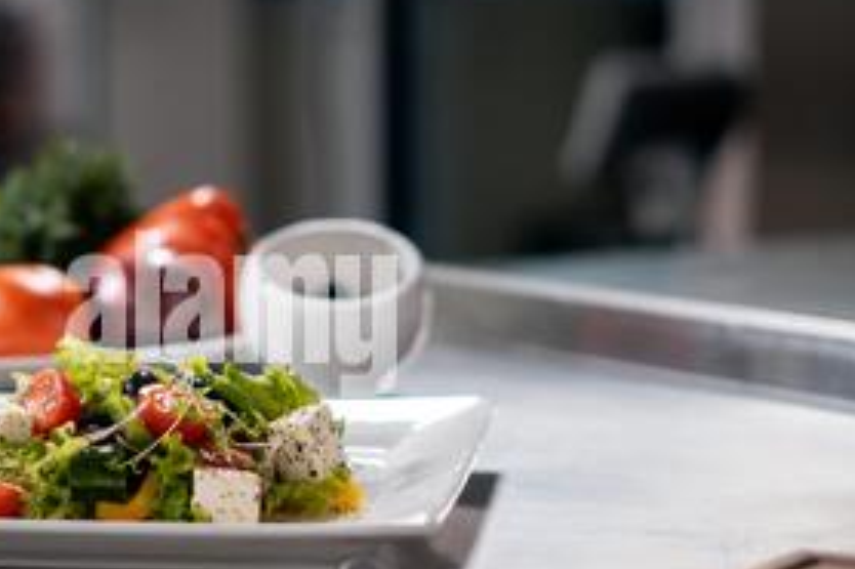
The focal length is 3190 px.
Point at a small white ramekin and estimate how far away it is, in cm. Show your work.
Position in the image: (333, 321)
Edges: (241, 281), (425, 324)
Size in the image = √((425 - 241)² + (324 - 281)²) = 189 px
Physical size ≈ 8.1 cm
Depth = focal length · physical size / size in the image = 3190 · 8.1 / 189 = 136.7 cm
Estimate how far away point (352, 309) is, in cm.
134.0
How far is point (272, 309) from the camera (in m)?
1.36
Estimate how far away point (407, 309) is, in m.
1.35
